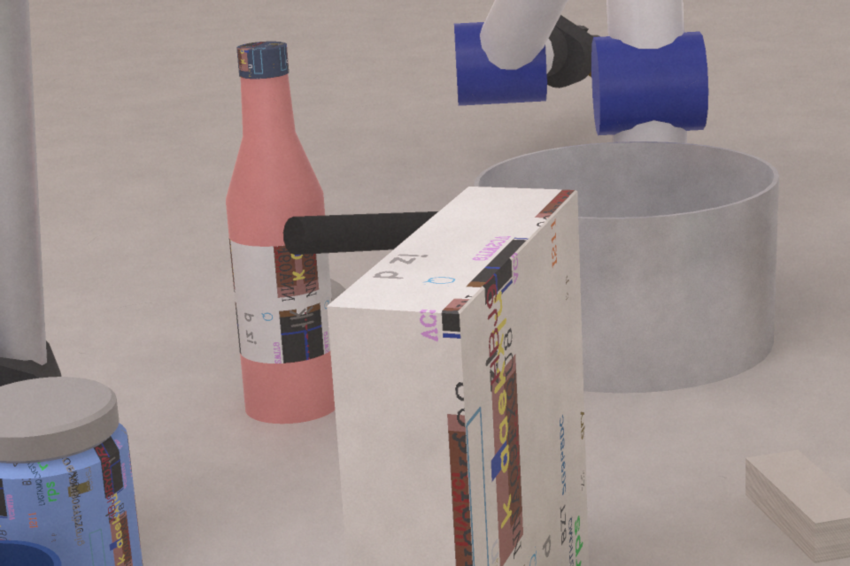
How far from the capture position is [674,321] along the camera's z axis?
1.092 meters

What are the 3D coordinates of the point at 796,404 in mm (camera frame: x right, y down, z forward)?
(227, 74, 1073)

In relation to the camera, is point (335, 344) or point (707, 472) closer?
point (335, 344)

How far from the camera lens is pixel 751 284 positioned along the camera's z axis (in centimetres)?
111.4

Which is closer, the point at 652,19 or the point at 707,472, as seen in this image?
the point at 707,472

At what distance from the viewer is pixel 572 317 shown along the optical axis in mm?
821

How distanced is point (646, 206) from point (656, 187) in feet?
0.051

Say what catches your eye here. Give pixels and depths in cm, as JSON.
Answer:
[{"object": "pot", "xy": [637, 270], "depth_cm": 107.8}]

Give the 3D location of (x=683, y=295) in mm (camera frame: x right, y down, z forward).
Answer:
(160, 8, 1088)

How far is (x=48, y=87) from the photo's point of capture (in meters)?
2.184

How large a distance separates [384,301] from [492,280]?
4.8cm

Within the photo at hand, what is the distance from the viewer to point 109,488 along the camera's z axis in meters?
0.770

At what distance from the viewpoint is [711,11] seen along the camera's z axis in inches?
96.46

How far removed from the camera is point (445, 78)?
2101 millimetres

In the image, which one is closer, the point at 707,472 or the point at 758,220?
the point at 707,472

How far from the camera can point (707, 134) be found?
1.752 meters

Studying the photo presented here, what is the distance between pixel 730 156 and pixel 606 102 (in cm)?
11.6

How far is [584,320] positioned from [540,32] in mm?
472
